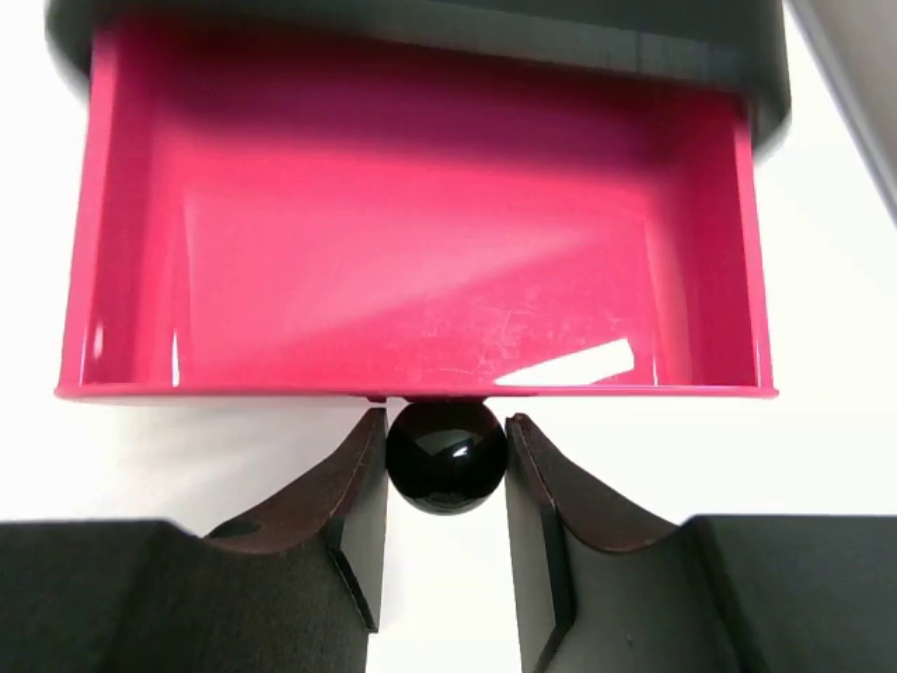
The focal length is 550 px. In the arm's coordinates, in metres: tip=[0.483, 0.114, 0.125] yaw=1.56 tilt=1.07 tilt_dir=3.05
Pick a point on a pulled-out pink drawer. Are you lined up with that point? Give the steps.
Pulled-out pink drawer: at (421, 239)
Going straight down, the gripper lands at: (448, 423)
Offset right in the picture ≈ -0.008 m
Offset up in the picture ≈ 0.054 m
Picture right, in the arm's axes = (cos(yaw), sin(yaw)) = (cos(1.56), sin(1.56)) = (0.011, 1.000)
Picture up, in the arm's axes = (-sin(yaw), cos(yaw)) = (-1.000, 0.011)
Move = offset right × picture right + offset up × picture up = -0.008 × (0.011, 1.000) + 0.054 × (-1.000, 0.011) = (-0.054, -0.007) m
Target = tip + move = (0.483, 0.114) + (-0.054, -0.007) = (0.429, 0.107) m
Length of the move = √((-0.054)² + (-0.007)²) = 0.054 m
Lined up (within 0.02 m)? 0.054 ≥ 0.02, so no
